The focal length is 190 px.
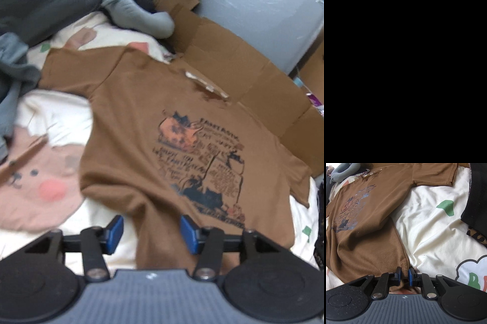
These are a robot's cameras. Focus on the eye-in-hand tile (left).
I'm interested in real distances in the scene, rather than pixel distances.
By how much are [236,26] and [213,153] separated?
0.540 meters

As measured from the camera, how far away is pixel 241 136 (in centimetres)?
46.1

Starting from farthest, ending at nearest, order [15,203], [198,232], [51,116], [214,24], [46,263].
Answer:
[214,24]
[51,116]
[15,203]
[198,232]
[46,263]

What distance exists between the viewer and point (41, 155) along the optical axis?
8.73 inches

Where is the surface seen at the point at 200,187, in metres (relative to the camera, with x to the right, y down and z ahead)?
(0.066, 0.044, 0.310)

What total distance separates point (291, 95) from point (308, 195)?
343 mm

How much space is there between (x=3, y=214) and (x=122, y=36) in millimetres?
516

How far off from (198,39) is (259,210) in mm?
643

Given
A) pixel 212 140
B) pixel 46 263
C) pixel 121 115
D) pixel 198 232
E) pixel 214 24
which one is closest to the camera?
pixel 46 263

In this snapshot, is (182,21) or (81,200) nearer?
(81,200)

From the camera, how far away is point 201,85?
513 mm

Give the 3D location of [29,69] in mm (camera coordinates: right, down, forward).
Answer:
(-235, -174, 236)

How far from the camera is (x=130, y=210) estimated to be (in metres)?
0.218

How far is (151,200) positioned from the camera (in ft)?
0.782

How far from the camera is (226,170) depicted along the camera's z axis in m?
0.361

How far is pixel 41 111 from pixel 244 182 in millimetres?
418

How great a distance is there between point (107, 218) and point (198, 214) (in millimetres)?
135

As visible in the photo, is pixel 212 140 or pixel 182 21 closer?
pixel 212 140

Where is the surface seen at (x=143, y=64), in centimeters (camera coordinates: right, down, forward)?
(-4.6, -25.9, 43.7)

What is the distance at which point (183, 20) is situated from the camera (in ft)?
1.862

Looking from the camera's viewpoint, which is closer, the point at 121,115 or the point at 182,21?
the point at 121,115

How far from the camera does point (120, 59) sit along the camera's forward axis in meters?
0.399

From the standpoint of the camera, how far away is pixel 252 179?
0.383 meters
